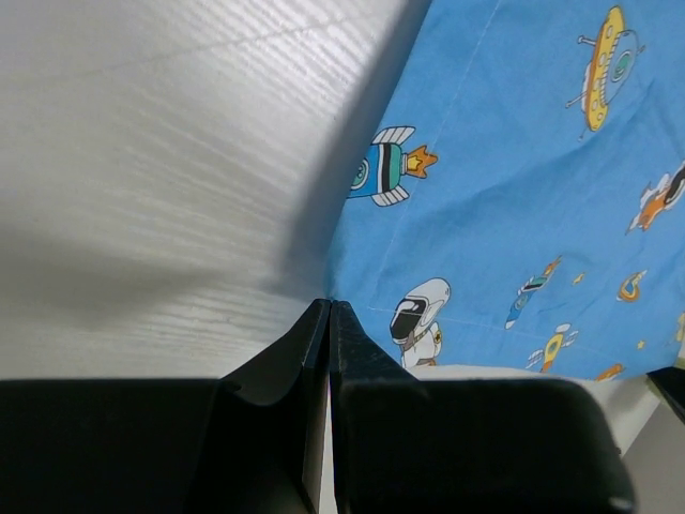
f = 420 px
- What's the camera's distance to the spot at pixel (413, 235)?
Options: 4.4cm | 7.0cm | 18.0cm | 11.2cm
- 18.0cm
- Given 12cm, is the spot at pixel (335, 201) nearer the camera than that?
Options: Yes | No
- No
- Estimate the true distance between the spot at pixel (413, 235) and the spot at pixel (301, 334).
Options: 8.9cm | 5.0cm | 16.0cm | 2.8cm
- 8.9cm
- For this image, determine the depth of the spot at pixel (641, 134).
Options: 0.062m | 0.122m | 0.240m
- 0.240m
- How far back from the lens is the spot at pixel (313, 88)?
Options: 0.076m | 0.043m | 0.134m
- 0.134m
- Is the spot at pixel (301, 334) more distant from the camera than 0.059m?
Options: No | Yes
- Yes
